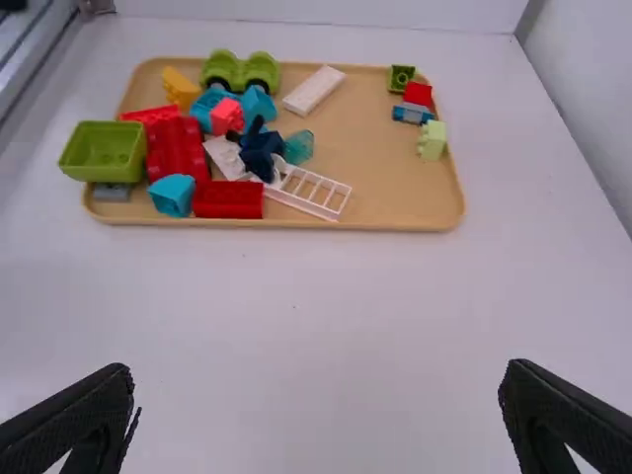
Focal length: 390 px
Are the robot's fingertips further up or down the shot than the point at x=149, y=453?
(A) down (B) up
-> B
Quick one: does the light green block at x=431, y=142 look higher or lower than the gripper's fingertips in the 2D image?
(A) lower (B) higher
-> B
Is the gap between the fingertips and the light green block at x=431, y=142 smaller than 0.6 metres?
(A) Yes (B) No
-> A
